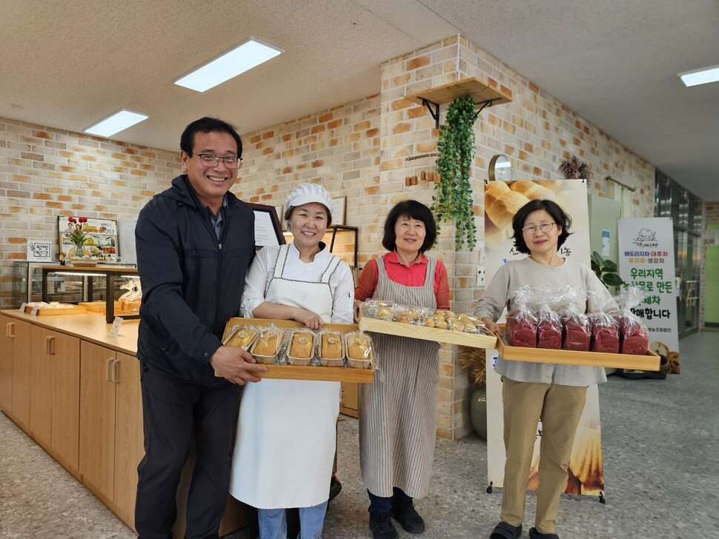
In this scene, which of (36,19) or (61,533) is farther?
(36,19)

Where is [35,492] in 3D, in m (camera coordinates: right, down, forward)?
(-1.78, 1.23, 2.59)

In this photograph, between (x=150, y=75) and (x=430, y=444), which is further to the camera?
(x=150, y=75)

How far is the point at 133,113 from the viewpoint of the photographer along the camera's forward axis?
5262 mm

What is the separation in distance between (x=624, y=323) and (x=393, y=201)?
2.28m

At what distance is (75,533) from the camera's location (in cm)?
220

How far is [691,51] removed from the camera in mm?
3688

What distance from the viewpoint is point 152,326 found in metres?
1.75

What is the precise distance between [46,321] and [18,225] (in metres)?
3.15

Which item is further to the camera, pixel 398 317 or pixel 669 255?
pixel 669 255

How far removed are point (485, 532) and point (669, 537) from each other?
874mm

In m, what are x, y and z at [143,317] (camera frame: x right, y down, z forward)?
(-0.81, 0.18, 1.77)

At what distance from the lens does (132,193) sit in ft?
21.5

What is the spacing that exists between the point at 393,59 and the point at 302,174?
191cm

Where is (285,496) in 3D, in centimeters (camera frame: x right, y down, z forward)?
(-28, 87, 182)

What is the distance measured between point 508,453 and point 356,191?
315 centimetres

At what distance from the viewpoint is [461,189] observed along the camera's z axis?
3.41 metres

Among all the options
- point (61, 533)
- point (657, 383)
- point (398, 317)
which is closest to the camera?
point (398, 317)

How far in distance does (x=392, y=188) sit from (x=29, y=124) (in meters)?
4.76

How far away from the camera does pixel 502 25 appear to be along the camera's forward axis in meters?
3.28

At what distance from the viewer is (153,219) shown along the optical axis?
5.49 feet

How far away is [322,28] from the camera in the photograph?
131 inches

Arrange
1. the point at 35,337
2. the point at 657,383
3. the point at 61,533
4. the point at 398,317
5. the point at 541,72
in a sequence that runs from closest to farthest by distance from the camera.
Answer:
the point at 398,317
the point at 61,533
the point at 35,337
the point at 541,72
the point at 657,383
